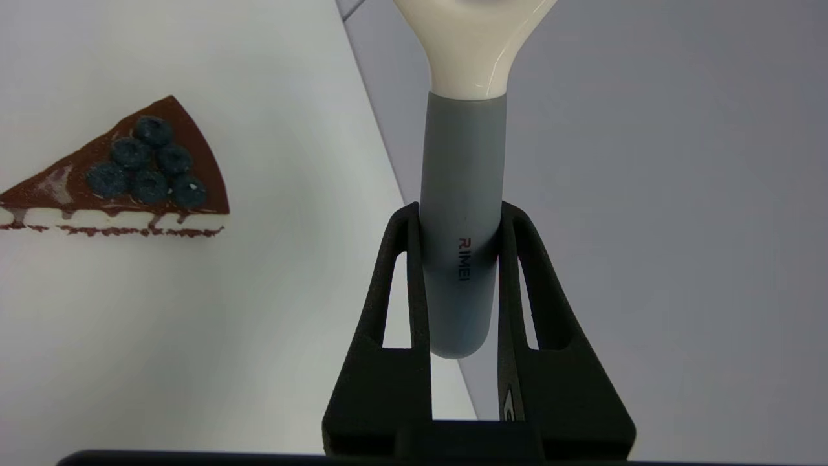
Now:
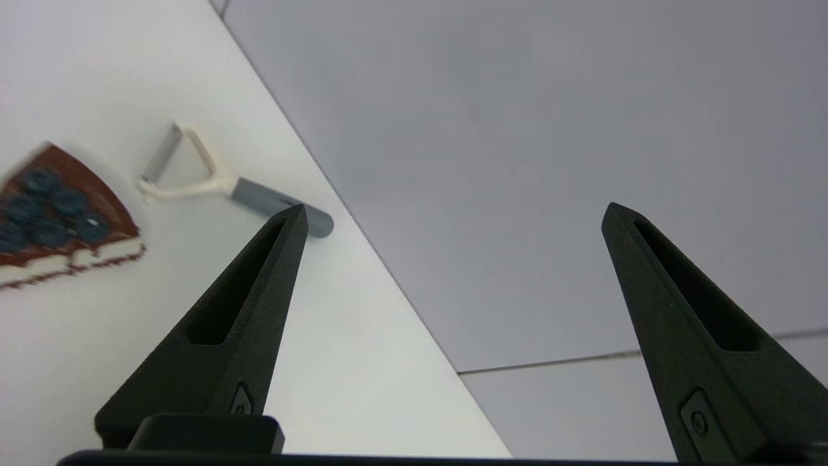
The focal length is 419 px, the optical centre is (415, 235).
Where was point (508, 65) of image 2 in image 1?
[648, 127]
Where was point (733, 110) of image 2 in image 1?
out of view
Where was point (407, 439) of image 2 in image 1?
out of view
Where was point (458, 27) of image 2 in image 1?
[600, 78]
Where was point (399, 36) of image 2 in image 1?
[527, 74]
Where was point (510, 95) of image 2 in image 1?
[641, 159]
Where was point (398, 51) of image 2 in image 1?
[522, 89]
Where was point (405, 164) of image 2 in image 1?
hidden
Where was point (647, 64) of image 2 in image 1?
out of view
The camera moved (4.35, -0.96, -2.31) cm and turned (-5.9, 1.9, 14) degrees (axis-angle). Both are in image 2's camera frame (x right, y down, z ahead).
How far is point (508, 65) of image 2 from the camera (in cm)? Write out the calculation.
In image 1: (648, 127)
Lens distortion: small
Without the rotation = (648, 127) rotated by (5.9, -1.9, -14) degrees = (600, 29)
Parallax in x = 600 - 508 = 92 px
Pixels from centre = 600 - 415 = 185 px
Depth = (focal length * move right - pixels from centre * move ahead) / parallax = (419 * 4.35 - 185 * (-2.31)) / 92 = (1822.65 - (-427.35)) / 92 = 2250 / 92 = 24.5 cm
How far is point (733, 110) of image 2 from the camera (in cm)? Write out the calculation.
In image 1: out of view, so can't triangulate
Estimated depth ~ 18.6 cm
